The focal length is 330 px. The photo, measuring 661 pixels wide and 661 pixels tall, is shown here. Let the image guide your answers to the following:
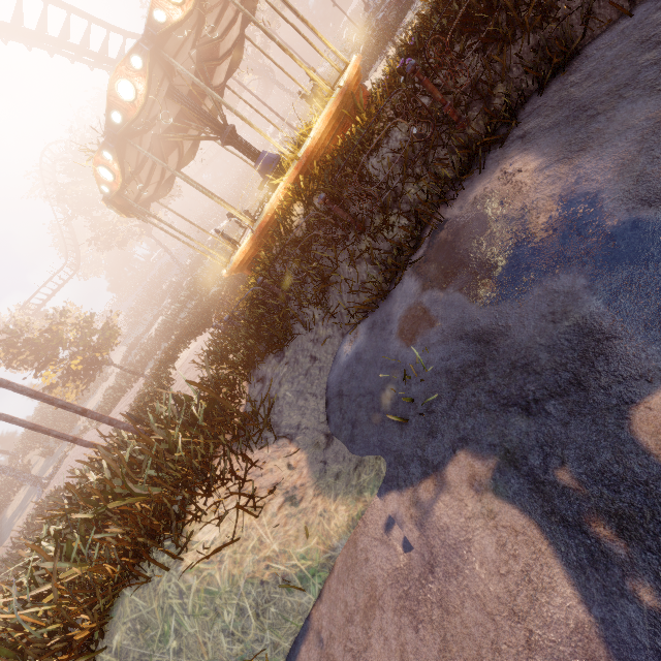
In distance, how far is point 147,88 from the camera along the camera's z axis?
671 cm

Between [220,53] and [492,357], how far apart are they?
12744mm

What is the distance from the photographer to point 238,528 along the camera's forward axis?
11.9 feet

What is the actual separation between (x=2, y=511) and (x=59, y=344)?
30.5 metres

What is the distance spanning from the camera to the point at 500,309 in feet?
9.66

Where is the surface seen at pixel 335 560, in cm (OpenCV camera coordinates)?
(4, 216, 310)

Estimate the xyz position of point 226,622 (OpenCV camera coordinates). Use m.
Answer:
(-1.01, 2.83, 3.20)

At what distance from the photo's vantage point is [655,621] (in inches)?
55.6

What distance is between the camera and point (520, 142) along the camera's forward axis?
3.95m

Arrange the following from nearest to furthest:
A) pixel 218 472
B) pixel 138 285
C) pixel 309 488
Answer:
1. pixel 309 488
2. pixel 218 472
3. pixel 138 285

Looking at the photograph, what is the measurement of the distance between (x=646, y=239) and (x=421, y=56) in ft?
19.8

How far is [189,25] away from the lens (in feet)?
24.1

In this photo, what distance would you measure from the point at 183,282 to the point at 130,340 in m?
10.2

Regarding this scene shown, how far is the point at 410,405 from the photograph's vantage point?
3.29 metres

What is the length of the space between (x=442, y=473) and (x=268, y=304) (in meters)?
5.49

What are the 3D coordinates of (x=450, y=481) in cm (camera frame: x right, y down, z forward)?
(92, 115, 252)

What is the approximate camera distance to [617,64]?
324 centimetres

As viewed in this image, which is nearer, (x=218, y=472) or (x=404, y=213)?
(x=218, y=472)

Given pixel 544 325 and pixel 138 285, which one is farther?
pixel 138 285

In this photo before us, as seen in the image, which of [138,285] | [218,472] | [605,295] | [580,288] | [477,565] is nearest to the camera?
[477,565]

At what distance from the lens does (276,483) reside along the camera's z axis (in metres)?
3.97

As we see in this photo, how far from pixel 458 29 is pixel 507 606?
661 cm

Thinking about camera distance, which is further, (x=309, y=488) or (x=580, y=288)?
(x=309, y=488)
